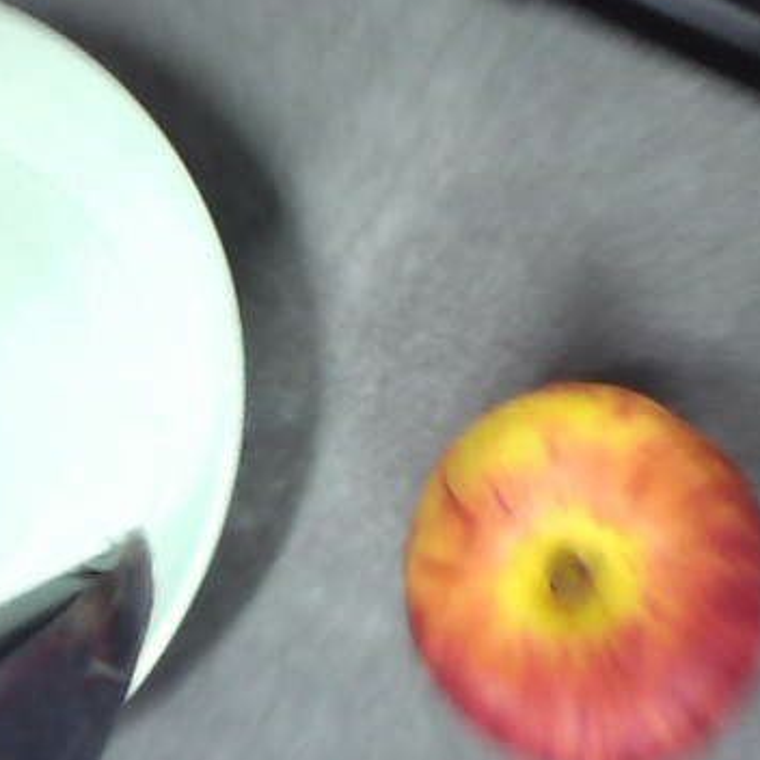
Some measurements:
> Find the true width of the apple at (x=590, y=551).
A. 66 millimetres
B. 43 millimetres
A
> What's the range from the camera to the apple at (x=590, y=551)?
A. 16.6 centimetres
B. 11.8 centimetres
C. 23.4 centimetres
A
